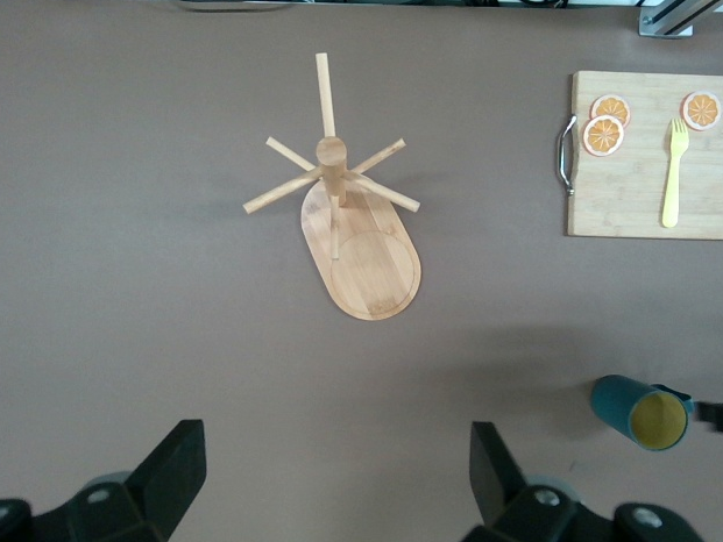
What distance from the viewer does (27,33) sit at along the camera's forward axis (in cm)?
62.8

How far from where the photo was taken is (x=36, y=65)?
629mm

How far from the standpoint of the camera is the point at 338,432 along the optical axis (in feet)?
2.167

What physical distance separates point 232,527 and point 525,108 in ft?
2.474

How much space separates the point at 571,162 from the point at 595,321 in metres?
0.241

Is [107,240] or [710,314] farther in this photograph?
[710,314]

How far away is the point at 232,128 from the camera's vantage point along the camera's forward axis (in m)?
0.643

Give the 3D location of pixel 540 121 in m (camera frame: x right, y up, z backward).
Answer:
(0.264, 0.220, -0.662)

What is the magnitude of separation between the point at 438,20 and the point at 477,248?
1.100 feet

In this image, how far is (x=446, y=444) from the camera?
0.668 metres

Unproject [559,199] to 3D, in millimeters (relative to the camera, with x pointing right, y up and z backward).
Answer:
(294, 106, -666)

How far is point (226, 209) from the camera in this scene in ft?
2.117

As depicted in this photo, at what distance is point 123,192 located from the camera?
0.638m

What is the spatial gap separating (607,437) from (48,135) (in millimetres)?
930

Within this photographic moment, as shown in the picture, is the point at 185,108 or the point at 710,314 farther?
the point at 710,314

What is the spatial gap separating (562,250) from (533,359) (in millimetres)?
169

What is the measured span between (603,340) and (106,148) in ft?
2.553

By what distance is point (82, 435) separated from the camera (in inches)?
25.32

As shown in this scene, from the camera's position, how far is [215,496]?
65.5 cm

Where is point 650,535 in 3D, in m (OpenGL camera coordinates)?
(0.059, -0.054, -0.090)
